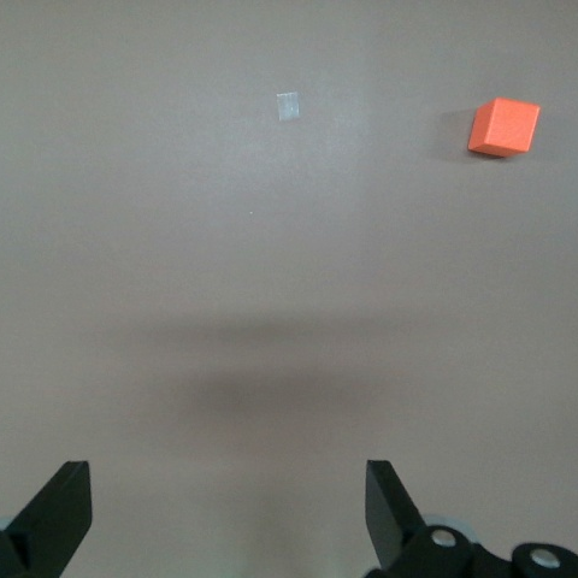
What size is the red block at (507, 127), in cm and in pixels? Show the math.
True span: about 6.3 cm
Edge pixels: (474, 120), (533, 134)
Span in pixels = sqrt((533 - 474)^2 + (134 - 120)^2) = 61 px
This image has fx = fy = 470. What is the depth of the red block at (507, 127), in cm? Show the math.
Distance = focal length * true span / span in pixels = 470 * 6.3 / 61 = 48.5 cm
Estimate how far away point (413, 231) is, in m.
0.568
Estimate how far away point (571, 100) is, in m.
0.535
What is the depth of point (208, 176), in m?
0.564
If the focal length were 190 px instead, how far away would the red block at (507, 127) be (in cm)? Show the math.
Distance = focal length * true span / span in pixels = 190 * 6.3 / 61 = 19.6 cm
